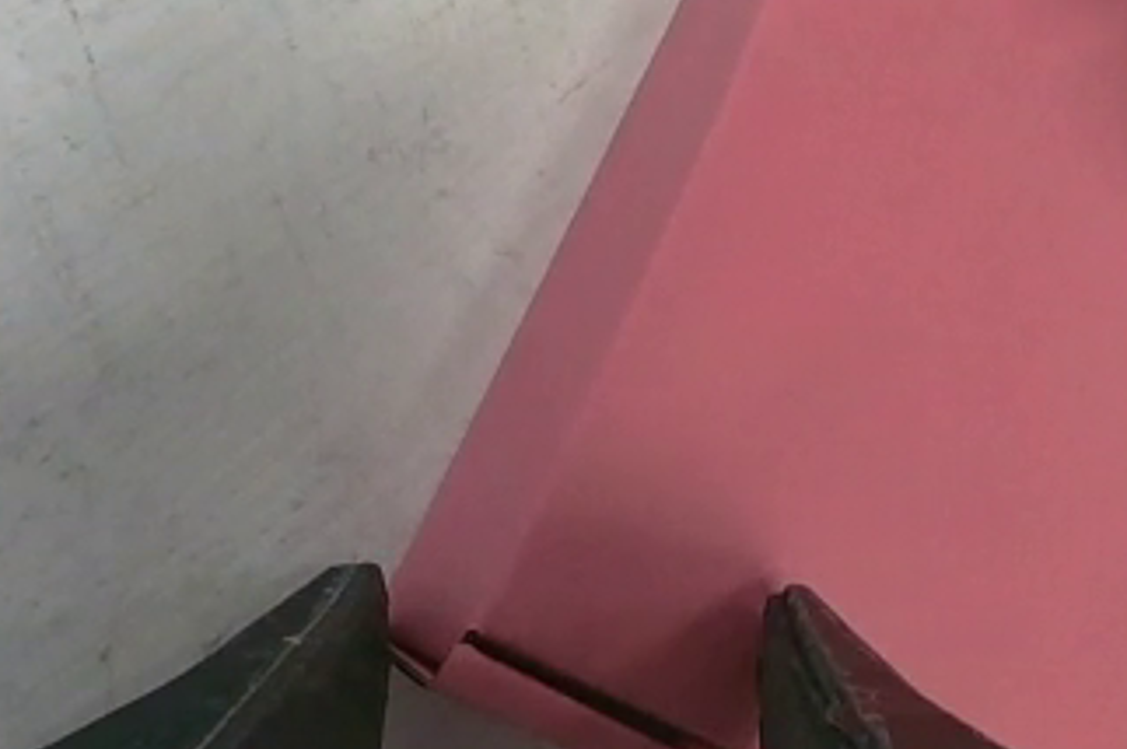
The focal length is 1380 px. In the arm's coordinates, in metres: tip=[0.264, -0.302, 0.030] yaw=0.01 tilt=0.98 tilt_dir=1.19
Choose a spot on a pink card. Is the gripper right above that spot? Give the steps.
Pink card: pixel (950, 313)
Where the gripper would land: (566, 611)
Offset right in the image ≈ 0.044 m
Offset up in the image ≈ 0.034 m
Image right, in the arm's axes = (cos(yaw), sin(yaw)) = (cos(0.01), sin(0.01)) = (1.000, 0.010)
Image up, in the arm's axes = (-sin(yaw), cos(yaw)) = (-0.010, 1.000)
Move = offset right * image right + offset up * image up = 0.044 * (1.000, 0.010) + 0.034 * (-0.010, 1.000) = (0.044, 0.034) m
New position = tip + move = (0.264, -0.302) + (0.044, 0.034) = (0.308, -0.268) m
Length of the move = sqrt(0.044^2 + 0.034^2) = 0.056 m
Lined up (within 0.02 m)? 0.056 >= 0.02, so no
